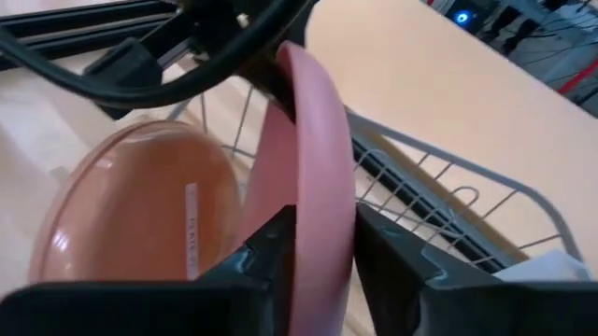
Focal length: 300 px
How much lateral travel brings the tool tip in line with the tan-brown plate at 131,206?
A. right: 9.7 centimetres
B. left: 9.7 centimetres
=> B
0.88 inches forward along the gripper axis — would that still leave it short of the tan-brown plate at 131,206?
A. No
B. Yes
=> B
